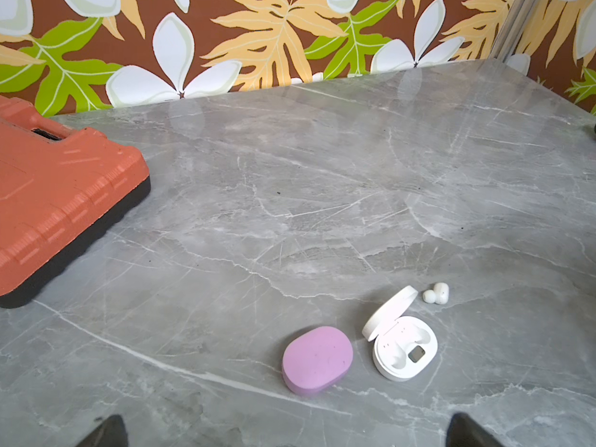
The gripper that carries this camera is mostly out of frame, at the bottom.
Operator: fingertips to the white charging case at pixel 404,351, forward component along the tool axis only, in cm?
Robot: 14.2 cm.
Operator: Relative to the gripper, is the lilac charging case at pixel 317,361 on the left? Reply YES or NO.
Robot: NO.
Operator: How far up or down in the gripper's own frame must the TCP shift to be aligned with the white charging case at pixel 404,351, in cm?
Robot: It's 10.1 cm down.
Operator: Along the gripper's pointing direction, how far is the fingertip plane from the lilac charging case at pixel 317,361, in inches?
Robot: 5.0 in forward.
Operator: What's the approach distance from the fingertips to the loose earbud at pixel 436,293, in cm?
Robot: 20.0 cm in the pointing direction.
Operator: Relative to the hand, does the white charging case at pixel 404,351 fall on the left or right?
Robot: Easy: right.
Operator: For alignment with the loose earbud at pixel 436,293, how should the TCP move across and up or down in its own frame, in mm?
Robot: You'd move 151 mm to the right and 86 mm down.
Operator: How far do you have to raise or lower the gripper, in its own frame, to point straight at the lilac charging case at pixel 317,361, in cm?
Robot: Go 9.6 cm down.
